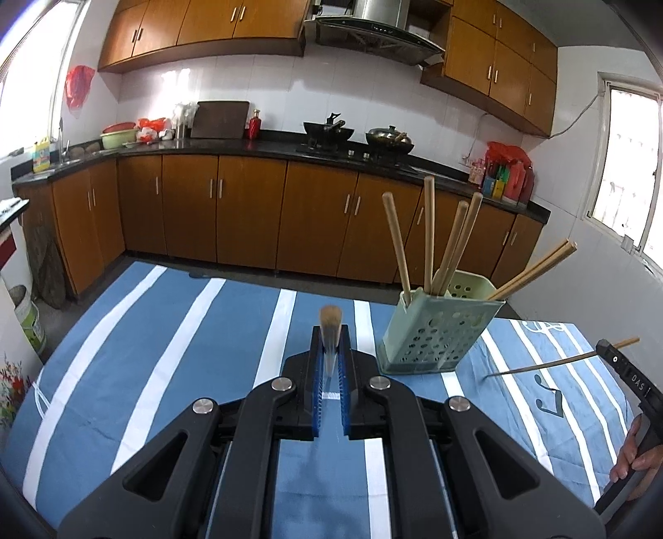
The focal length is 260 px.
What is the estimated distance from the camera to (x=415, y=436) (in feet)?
0.17

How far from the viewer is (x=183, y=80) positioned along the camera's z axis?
131.1cm

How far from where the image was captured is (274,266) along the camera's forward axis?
154.6 centimetres

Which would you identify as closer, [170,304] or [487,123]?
[170,304]

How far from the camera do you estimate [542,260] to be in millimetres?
223

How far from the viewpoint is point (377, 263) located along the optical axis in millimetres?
1578

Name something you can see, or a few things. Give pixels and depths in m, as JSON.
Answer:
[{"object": "desk", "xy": [165, 353], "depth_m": 0.274}, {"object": "green perforated holder", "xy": [435, 331], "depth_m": 0.288}]

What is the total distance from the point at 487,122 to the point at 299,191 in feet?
5.64

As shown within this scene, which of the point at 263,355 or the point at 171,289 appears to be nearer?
the point at 263,355

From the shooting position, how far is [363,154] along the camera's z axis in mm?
1471

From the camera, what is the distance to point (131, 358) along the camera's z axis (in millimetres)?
244

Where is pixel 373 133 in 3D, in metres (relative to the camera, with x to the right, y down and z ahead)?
(0.261, -0.836, 1.402)

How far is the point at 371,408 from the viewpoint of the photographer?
6.9 cm

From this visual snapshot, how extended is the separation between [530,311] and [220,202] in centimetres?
233.2

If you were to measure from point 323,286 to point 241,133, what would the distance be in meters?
1.21

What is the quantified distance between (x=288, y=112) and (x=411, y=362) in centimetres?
179.0

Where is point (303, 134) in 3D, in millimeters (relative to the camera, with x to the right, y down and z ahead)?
(-195, -954, 1629)

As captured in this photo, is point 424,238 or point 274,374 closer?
point 274,374
